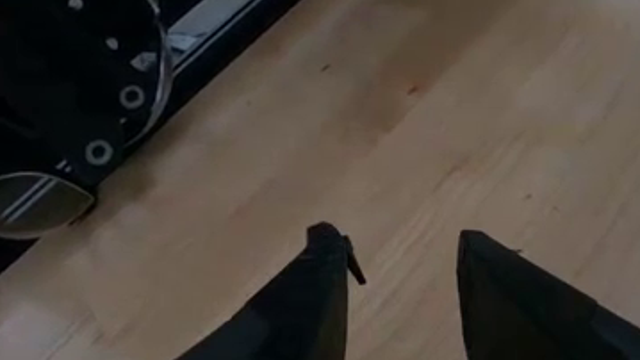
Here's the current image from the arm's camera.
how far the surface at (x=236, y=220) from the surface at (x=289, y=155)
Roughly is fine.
~0.04 metres
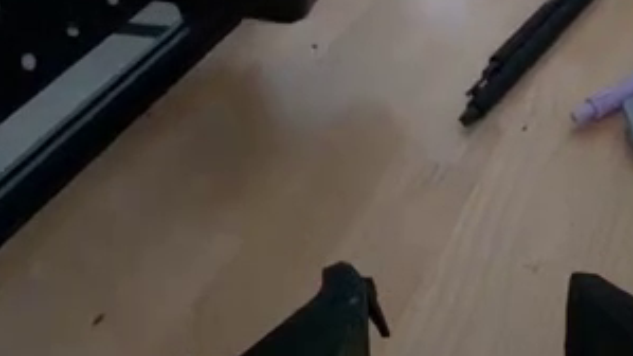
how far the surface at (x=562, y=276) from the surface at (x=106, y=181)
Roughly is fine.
~0.24 metres
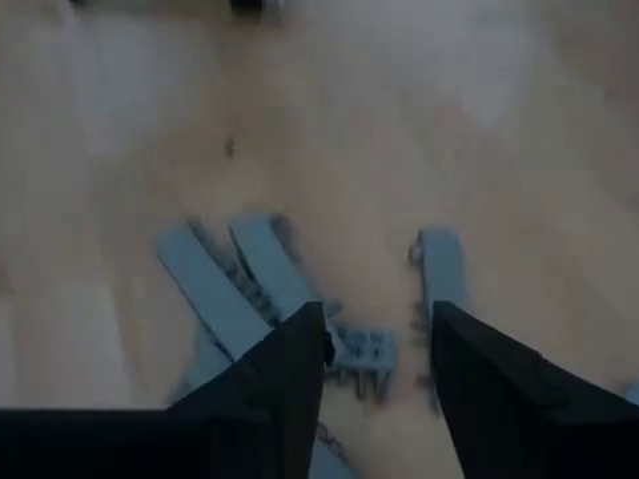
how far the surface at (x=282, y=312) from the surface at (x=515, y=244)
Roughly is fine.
~0.12 metres
